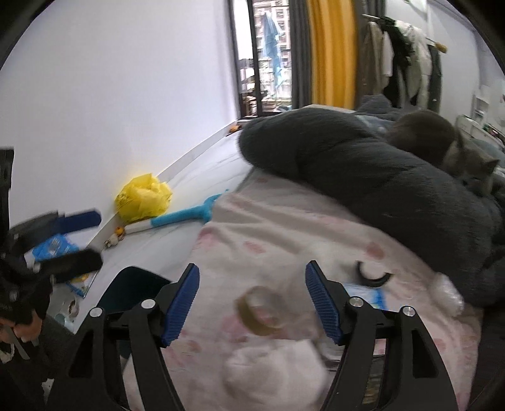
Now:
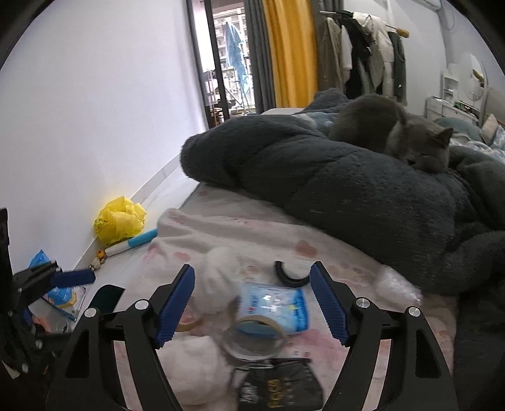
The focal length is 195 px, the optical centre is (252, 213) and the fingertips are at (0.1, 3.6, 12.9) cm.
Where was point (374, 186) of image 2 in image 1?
[440, 199]
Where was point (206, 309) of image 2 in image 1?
[298, 310]
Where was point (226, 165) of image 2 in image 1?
[297, 155]
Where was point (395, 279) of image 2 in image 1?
[449, 286]
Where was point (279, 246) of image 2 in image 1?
[351, 245]
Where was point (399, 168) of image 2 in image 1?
[457, 187]
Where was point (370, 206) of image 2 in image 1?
[436, 217]
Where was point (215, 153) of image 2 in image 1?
[288, 140]
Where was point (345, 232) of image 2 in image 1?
[410, 239]
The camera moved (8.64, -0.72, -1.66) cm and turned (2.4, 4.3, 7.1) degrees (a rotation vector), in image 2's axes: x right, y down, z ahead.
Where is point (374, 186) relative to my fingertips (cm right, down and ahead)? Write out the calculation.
In image 1: (440, 199)
Lens distortion: too large to triangulate
Depth by eye ≈ 20.3 cm
Right of the camera ≈ 15.0 cm
Down from the camera ≈ -3.3 cm
Offset = (right, down, depth) - fingertips = (15.0, -3.3, 20.3) - (0.1, 3.6, 12.9) = (14.9, -6.9, 7.4) cm
Between the fingers? no
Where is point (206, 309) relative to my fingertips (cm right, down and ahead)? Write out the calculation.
In image 1: (298, 310)
Lens distortion: too large to triangulate
Depth by eye ≈ 16.8 cm
Right of the camera ≈ -4.4 cm
Down from the camera ≈ 9.4 cm
Offset = (right, down, depth) - fingertips = (-4.4, 9.4, 16.8) - (0.1, 3.6, 12.9) = (-4.5, 5.8, 3.9) cm
Between the fingers? no
